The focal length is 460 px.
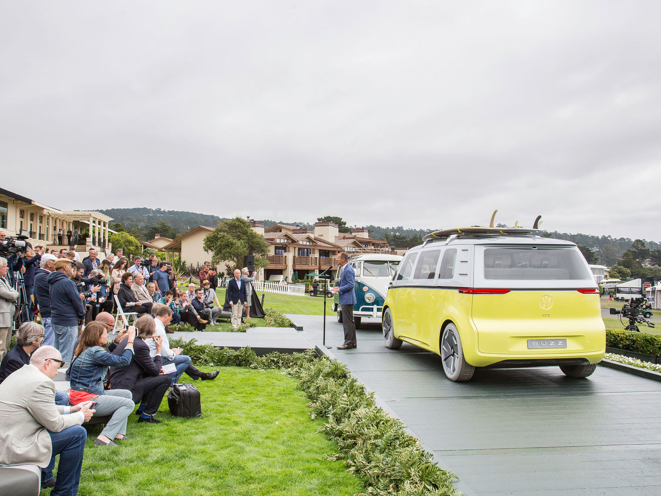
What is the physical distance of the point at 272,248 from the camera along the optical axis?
204 feet

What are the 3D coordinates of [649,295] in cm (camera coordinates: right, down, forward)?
(2168, 323, 3165)

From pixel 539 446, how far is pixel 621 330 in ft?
22.6

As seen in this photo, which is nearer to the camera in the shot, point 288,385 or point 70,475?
point 70,475

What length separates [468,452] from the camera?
13.7ft

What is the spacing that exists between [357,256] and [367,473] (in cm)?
1067

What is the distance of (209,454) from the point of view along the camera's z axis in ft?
14.6

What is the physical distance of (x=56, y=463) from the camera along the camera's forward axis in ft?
13.8

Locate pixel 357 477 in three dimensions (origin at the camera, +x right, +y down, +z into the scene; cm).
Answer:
(23, 197, 392)

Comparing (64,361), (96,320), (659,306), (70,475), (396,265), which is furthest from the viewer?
(659,306)

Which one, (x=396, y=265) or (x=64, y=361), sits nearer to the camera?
(x=64, y=361)

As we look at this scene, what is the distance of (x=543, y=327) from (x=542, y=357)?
375 mm

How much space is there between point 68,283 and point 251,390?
3282 millimetres

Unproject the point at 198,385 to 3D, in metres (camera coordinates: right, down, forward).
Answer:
(-2.10, 2.18, 7.15)

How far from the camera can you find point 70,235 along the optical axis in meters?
44.4

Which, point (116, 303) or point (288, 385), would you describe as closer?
point (288, 385)

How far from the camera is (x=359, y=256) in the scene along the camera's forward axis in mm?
13913

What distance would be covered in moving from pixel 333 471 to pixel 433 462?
903 mm

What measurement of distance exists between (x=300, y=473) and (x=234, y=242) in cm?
4337

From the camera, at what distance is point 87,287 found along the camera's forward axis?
418 inches

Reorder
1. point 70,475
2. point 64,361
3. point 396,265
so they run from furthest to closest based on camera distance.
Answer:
point 396,265, point 64,361, point 70,475

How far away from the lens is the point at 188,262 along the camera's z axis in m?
58.3

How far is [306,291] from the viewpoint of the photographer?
1539 inches
